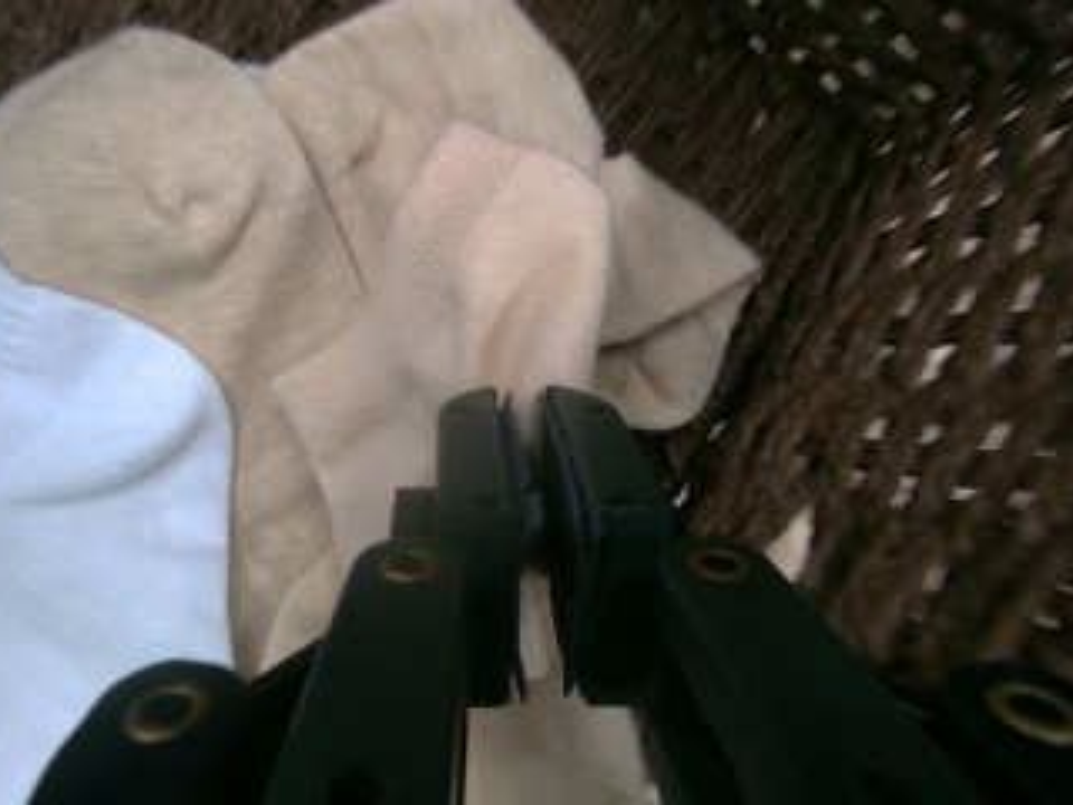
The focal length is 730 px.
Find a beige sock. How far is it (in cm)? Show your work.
Pixel: (129, 179)
Endpoints: (58, 68), (318, 486)
Span in the image = √((318 − 58)² + (486 − 68)²) = 492 px
Actual span ≈ 9.6 cm
Distance from the camera = focal length × actual span ÷ span in the image = 730 × 9.6 ÷ 492 = 14.2 cm
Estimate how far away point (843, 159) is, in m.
0.206
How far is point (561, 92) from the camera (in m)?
0.157
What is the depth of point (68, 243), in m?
0.132
